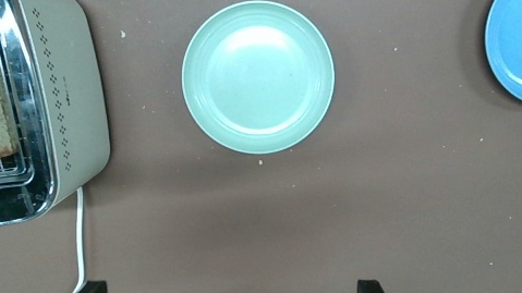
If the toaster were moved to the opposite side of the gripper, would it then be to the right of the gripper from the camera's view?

Yes.

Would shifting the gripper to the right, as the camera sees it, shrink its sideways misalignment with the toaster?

No.

